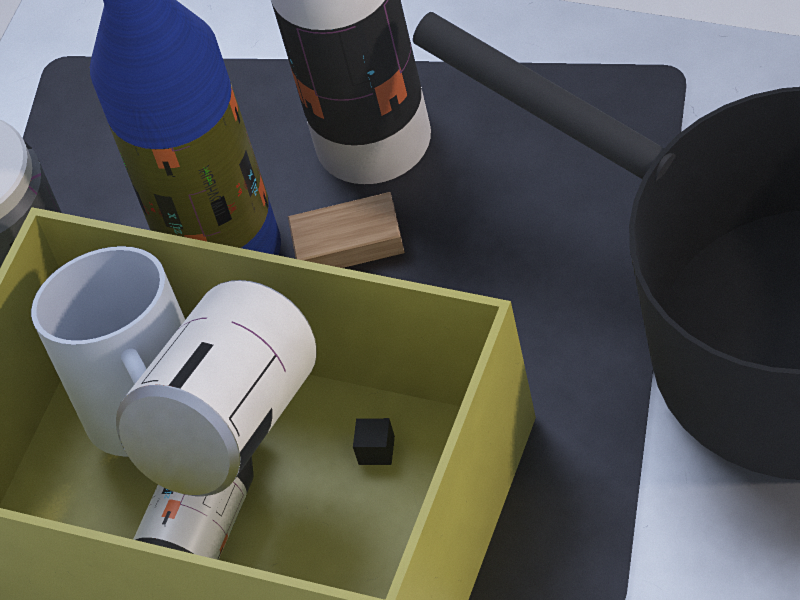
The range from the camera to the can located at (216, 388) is 5 ft.
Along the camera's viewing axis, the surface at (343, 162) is 5 ft out.
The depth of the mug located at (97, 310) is 5 ft.
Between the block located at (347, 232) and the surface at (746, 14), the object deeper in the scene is the surface at (746, 14).
